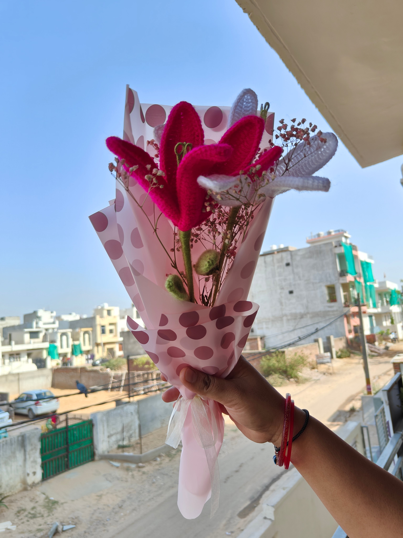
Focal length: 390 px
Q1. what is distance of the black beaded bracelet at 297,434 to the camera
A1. roughly 36.4 cm

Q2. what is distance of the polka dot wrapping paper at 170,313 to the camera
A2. roughly 33.5 cm

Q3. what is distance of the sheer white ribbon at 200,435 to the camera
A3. roughly 37.8 cm

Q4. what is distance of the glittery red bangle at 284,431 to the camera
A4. roughly 36.4 cm

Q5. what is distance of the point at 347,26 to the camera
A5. roughly 55.9 cm

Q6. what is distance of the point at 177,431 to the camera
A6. roughly 40.4 cm

